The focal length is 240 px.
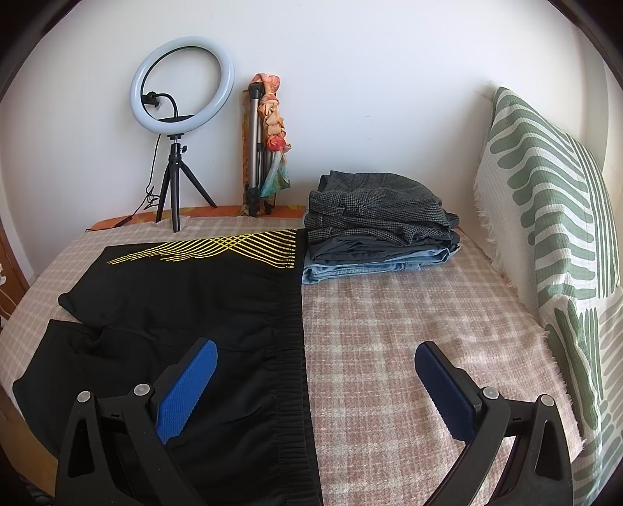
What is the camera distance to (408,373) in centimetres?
23.9

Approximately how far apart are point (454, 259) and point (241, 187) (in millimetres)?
519

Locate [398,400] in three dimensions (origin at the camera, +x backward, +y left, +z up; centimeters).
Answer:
(-21.4, -8.7, -13.7)

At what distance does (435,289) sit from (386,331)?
130 millimetres

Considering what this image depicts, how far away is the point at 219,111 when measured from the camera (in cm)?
44.0

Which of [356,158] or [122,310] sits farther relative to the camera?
[356,158]

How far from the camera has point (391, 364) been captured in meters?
0.250

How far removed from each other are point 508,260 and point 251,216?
571mm

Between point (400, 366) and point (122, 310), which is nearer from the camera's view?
point (400, 366)

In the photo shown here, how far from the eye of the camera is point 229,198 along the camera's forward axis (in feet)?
1.907

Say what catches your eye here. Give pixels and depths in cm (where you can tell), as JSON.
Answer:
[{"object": "pink-and-cream checked blanket", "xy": [389, 331], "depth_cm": 28.9}, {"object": "green-and-white patterned pillow", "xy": [552, 218]}]

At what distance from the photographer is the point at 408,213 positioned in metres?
0.317

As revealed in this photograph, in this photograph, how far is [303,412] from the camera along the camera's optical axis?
19.7 centimetres

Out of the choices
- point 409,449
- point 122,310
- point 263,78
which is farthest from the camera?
point 263,78

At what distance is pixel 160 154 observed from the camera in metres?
0.494

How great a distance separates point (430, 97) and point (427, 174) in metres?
0.203

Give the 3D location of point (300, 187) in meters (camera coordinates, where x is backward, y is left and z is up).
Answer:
(-0.568, 0.035, 0.202)

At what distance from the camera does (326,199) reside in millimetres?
347
